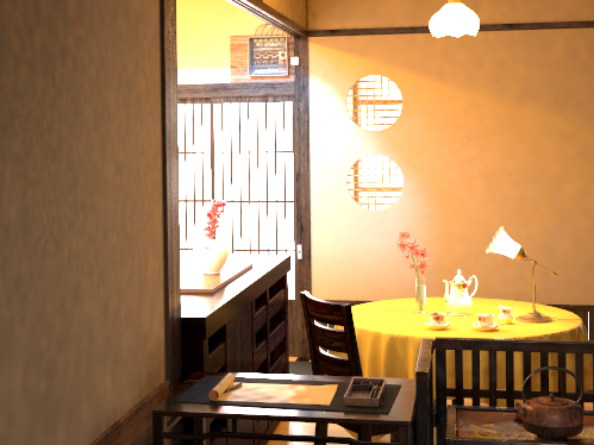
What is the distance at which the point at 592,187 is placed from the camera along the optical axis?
774cm

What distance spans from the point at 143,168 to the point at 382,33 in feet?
14.3

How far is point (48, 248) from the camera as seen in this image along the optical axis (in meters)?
2.97

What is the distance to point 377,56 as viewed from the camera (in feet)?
25.9

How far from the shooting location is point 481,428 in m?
3.70

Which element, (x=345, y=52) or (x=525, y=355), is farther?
(x=345, y=52)

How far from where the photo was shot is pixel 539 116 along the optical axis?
25.4ft

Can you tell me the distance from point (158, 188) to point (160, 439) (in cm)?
97

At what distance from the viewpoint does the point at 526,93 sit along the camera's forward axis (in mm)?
7750

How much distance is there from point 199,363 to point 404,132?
394 centimetres

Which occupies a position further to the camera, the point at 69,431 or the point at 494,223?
the point at 494,223

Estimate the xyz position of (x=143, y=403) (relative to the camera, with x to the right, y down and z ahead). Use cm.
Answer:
(-56, 66, 386)

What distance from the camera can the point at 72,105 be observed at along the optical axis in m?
3.14

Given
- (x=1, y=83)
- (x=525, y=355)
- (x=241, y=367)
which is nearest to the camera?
(x=1, y=83)

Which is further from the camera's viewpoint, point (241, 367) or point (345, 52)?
point (345, 52)

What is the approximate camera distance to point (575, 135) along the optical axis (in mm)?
7726

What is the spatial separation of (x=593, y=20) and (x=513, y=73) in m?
0.66

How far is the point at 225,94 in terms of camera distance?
809 centimetres

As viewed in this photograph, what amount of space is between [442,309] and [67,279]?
133 inches

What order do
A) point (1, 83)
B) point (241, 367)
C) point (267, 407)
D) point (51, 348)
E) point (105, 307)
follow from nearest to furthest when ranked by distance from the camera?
point (1, 83), point (51, 348), point (105, 307), point (267, 407), point (241, 367)

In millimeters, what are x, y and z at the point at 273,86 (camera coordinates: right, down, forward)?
(-182, -1043, 8024)

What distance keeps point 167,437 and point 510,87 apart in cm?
488

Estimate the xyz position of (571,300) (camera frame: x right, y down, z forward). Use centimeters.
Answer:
(199, 56, 783)
